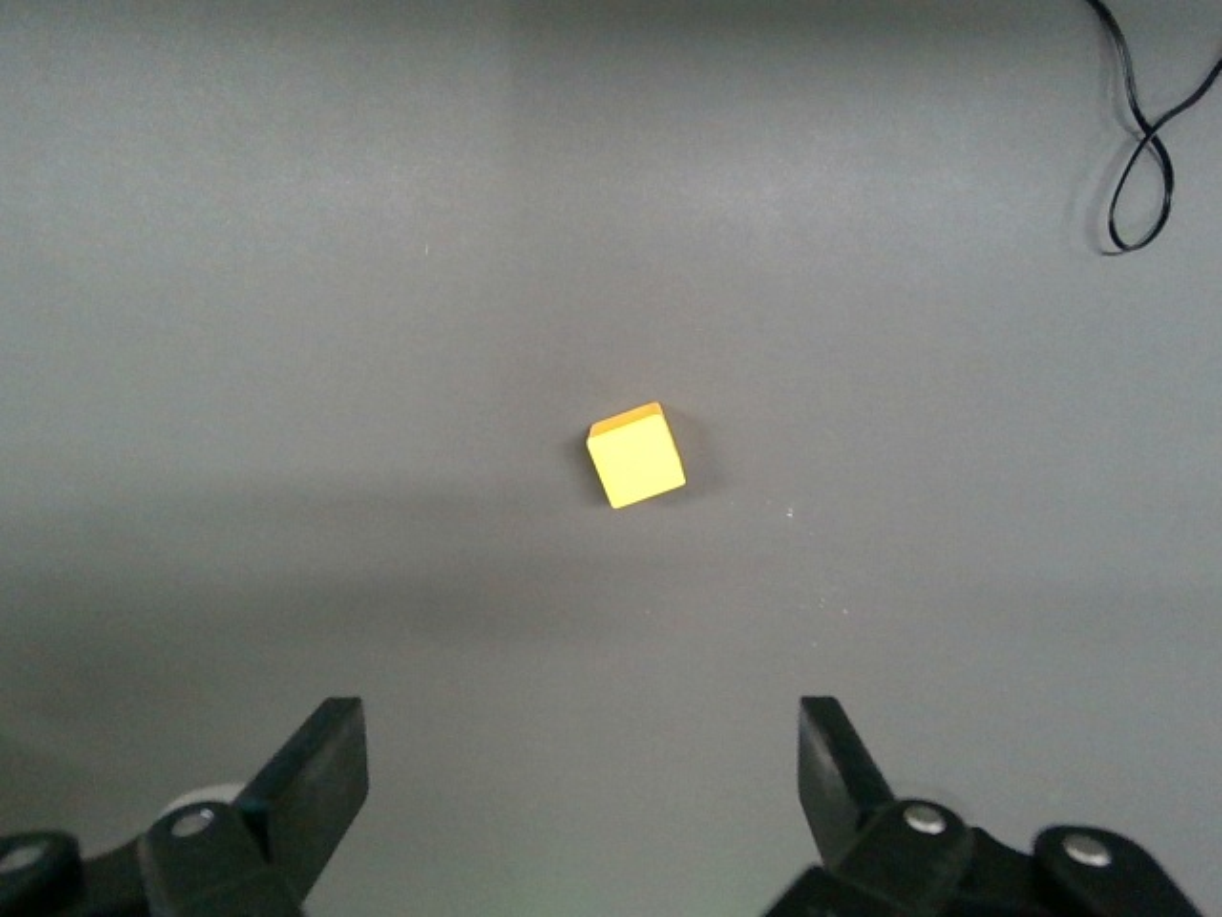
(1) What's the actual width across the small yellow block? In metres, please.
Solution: 0.051
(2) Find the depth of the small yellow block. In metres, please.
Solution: 0.472
